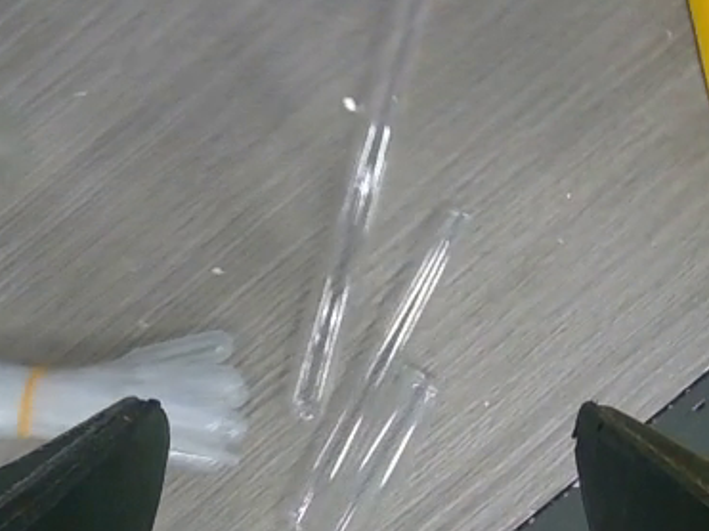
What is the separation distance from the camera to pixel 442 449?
1.034 ft

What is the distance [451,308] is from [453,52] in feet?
0.328

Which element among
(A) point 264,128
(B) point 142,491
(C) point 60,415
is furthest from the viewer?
(A) point 264,128

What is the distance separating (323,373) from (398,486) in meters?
0.061

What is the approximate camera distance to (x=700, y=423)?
0.334 meters

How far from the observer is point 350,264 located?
0.297 meters

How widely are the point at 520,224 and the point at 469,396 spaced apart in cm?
7.5

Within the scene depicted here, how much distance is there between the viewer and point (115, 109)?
0.275 m

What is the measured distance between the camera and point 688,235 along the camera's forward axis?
319 millimetres

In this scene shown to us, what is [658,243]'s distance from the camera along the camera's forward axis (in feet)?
1.039

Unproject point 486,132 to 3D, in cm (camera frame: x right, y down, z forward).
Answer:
(5.2, -5.2, 29.8)

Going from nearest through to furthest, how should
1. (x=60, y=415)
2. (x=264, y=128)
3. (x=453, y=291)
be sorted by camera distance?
(x=60, y=415), (x=264, y=128), (x=453, y=291)

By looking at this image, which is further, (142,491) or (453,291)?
(453,291)

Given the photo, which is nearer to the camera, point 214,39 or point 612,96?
point 214,39

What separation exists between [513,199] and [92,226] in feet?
0.531

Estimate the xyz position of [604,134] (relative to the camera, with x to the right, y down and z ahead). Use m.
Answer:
(0.102, -0.053, 0.306)

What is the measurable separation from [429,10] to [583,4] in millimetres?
63

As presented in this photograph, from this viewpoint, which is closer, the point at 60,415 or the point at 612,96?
the point at 60,415

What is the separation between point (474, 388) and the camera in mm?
313

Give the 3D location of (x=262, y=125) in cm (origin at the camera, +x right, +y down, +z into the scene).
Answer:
(-3.4, -5.2, 28.4)

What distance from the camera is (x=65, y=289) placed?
0.922 feet

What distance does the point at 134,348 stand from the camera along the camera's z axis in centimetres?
28.8

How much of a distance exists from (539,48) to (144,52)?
0.149m
